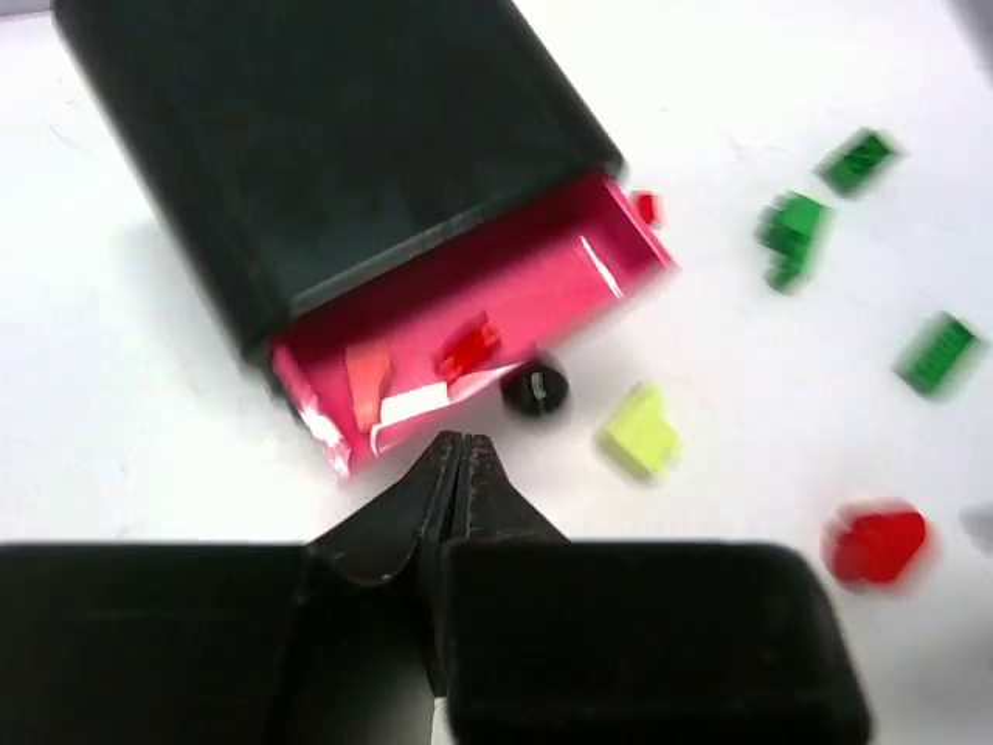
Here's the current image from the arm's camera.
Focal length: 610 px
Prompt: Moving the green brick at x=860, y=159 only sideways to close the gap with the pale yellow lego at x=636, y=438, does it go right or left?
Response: Left

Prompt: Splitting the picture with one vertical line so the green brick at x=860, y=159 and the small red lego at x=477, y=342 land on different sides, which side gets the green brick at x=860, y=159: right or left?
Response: Right

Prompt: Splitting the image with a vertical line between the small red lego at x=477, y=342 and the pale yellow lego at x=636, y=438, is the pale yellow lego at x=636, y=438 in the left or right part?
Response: Right

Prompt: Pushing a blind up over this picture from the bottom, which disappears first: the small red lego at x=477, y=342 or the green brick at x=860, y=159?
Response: The small red lego

